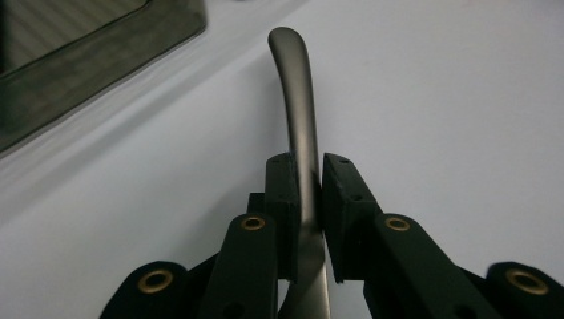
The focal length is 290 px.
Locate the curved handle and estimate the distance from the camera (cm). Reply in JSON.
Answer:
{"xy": [297, 100], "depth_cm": 10.9}

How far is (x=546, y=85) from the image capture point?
0.180 metres

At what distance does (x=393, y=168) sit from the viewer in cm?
14.7

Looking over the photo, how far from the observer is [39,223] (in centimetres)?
12.5

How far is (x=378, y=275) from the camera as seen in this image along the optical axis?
67mm

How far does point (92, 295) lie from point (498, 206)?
0.611ft

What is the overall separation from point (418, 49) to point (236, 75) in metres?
0.120

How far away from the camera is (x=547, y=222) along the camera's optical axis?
0.453ft

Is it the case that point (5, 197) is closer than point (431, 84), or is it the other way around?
point (5, 197)

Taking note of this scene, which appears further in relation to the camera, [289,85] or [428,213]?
[428,213]

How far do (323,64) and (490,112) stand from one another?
0.333 ft

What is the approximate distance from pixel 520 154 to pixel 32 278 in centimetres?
23.9

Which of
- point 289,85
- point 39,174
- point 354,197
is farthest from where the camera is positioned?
point 39,174

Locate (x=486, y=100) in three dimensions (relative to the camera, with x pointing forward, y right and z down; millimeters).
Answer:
(172, 123, -36)

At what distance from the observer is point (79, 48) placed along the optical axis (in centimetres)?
13.1

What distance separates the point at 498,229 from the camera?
135mm

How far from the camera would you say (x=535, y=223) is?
13.7 cm

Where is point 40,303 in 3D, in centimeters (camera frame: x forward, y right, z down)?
(11.2, -9.4, 5.6)
